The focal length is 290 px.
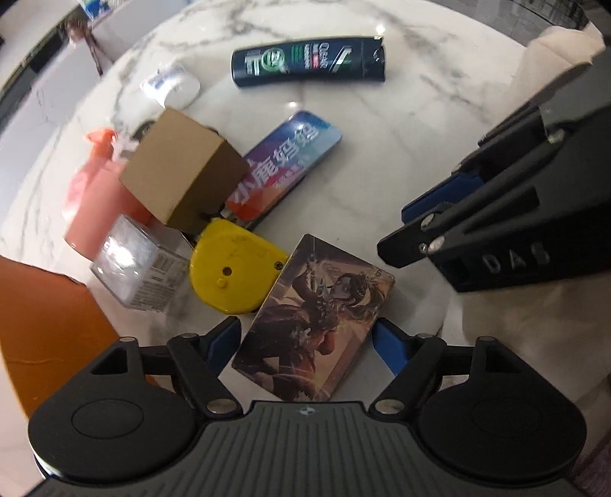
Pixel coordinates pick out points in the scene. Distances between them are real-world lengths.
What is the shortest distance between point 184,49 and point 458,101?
1.052 feet

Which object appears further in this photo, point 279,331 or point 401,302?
point 401,302

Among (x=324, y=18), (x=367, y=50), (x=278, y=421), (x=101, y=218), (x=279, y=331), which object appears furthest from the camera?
(x=324, y=18)

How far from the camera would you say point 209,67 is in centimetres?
24.1

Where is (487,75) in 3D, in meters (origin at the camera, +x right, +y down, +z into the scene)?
(0.172, -0.169, 0.193)

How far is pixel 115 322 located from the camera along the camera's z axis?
175mm

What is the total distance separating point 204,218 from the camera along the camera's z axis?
16.2cm

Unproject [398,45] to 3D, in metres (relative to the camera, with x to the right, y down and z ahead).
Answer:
(0.088, -0.202, 0.215)

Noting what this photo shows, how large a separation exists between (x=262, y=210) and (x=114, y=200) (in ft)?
0.324

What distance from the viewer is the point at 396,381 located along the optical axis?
6.9 cm

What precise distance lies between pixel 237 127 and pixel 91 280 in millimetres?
177

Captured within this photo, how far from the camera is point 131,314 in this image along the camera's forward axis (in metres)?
0.174

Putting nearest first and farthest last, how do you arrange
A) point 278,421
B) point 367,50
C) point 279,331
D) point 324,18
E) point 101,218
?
point 278,421 < point 279,331 < point 101,218 < point 367,50 < point 324,18

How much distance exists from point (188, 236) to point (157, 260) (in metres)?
0.036

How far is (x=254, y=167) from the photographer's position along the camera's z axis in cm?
17.4

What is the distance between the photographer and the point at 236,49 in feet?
0.805

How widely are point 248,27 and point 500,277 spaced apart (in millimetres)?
360

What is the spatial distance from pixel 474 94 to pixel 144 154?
255mm

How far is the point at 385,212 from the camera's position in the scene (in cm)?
16.9

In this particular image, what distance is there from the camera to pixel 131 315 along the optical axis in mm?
174

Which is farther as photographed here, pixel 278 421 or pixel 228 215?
pixel 228 215

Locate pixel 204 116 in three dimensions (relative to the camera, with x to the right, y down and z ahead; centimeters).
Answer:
(-9.1, -11.8, 21.7)
